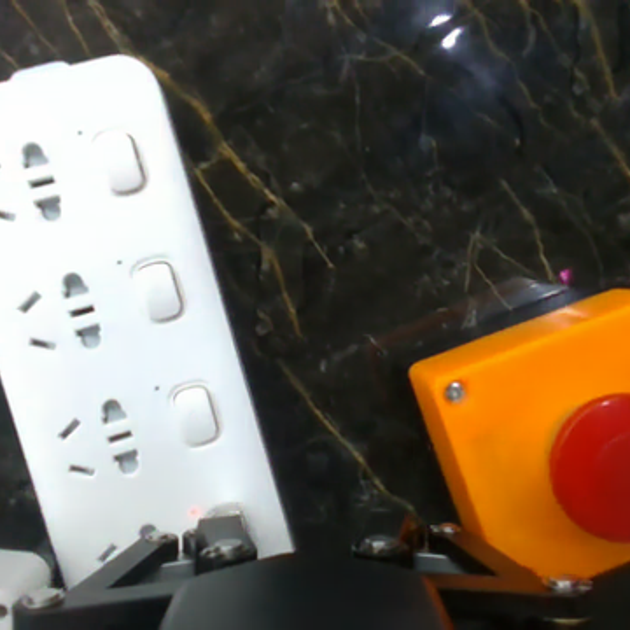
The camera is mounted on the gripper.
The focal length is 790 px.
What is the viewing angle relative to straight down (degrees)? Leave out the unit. 6
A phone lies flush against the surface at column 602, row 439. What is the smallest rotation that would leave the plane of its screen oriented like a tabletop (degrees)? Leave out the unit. 12
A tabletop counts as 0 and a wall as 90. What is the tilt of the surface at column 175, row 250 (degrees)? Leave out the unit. 3
